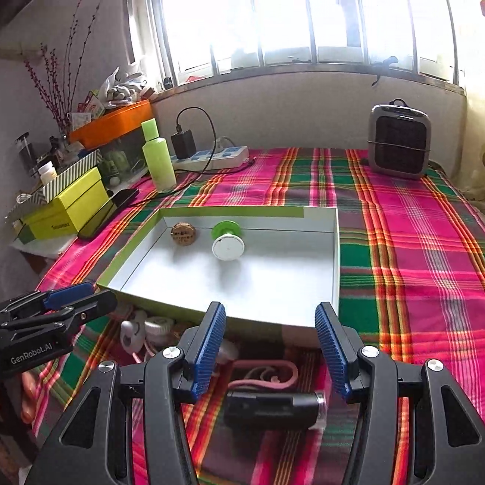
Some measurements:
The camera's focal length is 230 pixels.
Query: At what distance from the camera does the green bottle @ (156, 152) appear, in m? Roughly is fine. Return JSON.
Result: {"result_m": 0.37}
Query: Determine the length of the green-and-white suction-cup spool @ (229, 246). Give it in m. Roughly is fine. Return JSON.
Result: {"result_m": 0.05}
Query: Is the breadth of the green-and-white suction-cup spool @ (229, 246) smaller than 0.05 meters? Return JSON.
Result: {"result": true}
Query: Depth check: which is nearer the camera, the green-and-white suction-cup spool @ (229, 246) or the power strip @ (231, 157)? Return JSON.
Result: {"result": "green-and-white suction-cup spool"}
